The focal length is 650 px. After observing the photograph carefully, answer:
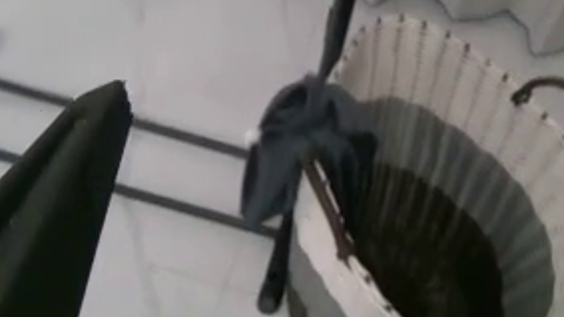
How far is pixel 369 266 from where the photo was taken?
1.118 m

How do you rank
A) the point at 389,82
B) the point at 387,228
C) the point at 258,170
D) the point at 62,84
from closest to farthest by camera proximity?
the point at 258,170 < the point at 389,82 < the point at 387,228 < the point at 62,84

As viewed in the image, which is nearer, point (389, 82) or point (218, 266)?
point (389, 82)

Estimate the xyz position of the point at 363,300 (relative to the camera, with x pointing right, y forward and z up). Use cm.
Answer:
(8.8, 69.5, -15.2)

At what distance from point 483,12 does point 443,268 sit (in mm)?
686

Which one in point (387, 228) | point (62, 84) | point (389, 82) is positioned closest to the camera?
point (389, 82)

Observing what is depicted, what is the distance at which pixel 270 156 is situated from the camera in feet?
2.488

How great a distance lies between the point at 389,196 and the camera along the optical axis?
110.9cm

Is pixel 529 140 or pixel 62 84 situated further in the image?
pixel 62 84

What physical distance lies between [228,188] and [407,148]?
1.165 feet

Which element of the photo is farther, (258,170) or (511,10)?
(511,10)

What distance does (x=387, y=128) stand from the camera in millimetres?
1027

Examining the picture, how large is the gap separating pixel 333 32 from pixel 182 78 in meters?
0.617

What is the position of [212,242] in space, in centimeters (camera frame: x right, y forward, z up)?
(-12.3, 115.8, -14.7)

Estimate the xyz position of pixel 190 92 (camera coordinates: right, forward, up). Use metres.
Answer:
(-0.187, 1.317, 0.136)

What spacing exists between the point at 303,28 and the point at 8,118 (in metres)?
0.638

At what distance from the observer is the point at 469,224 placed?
3.375 feet

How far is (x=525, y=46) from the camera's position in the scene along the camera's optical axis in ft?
4.850

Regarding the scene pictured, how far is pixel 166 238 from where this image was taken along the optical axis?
3.786 feet

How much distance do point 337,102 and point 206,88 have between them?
0.674 m

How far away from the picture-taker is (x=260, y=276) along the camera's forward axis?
3.730ft

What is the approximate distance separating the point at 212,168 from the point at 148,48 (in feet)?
1.054

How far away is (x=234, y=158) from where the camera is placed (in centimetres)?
124.3
